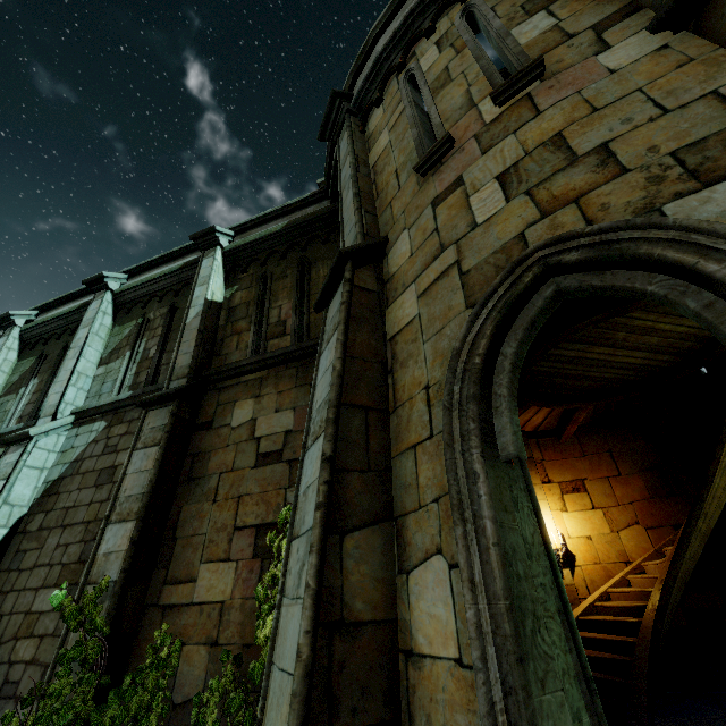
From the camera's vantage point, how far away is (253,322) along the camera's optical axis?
761 cm

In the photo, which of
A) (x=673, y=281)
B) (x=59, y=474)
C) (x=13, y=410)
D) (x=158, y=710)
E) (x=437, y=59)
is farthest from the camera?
(x=13, y=410)

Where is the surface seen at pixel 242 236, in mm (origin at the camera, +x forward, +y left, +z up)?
(9359, 3115, 3261)

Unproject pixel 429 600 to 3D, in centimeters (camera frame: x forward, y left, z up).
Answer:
(233, -43, -153)

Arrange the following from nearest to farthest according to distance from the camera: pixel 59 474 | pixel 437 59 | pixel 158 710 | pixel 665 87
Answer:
pixel 665 87, pixel 158 710, pixel 437 59, pixel 59 474

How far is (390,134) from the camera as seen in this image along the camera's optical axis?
5512 millimetres

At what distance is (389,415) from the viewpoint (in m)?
3.41

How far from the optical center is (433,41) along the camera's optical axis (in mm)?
5297

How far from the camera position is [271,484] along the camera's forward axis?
5.30 meters

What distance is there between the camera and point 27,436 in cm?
720

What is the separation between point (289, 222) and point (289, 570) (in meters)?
7.48

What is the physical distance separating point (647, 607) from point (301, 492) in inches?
265

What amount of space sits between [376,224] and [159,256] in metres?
7.80

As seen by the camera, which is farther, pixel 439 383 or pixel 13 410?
pixel 13 410

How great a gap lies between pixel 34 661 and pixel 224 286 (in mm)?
7079

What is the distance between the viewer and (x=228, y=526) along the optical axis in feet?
16.9

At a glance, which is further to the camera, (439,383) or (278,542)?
(278,542)

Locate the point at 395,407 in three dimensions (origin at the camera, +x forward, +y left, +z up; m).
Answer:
(3.37, -0.30, -0.42)

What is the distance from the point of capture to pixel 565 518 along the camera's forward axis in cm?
910

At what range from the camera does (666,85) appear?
270cm

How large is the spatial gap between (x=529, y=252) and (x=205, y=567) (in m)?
5.41

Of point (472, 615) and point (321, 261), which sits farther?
point (321, 261)

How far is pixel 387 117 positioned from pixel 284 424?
520 cm
